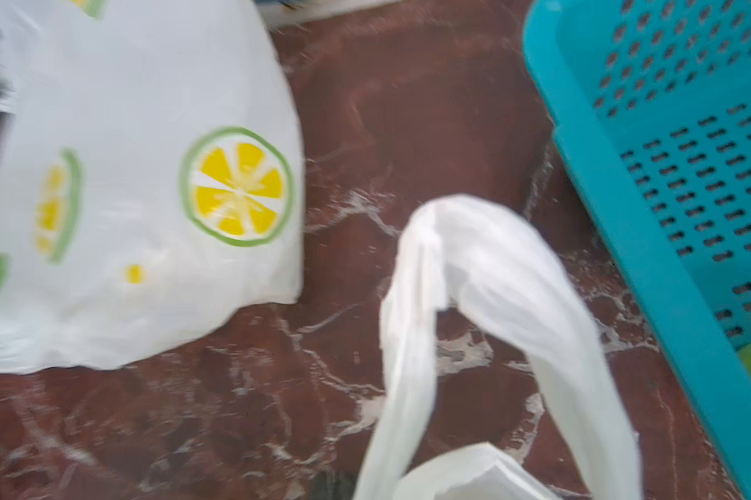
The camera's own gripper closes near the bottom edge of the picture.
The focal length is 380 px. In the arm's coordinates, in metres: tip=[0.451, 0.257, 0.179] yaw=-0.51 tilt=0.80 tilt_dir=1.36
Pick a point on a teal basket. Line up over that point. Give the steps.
Teal basket: at (704, 55)
Where the gripper would land: (405, 436)
Offset right in the image ≈ 0.179 m
Offset up in the image ≈ 0.193 m
Image right, in the arm's axes = (cos(yaw), sin(yaw)) = (cos(-0.51), sin(-0.51)) = (0.873, -0.488)
Image up, in the arm's axes = (-sin(yaw), cos(yaw)) = (0.488, 0.873)
Move = offset right × image right + offset up × image up = 0.179 × (0.873, -0.488) + 0.193 × (0.488, 0.873) = (0.250, 0.081) m
New position = tip + move = (0.451, 0.257) + (0.250, 0.081) = (0.701, 0.338) m
Length of the move = √(0.250² + 0.081²) = 0.263 m
Lined up already (within 0.02 m)? 0.263 ≥ 0.02, so no
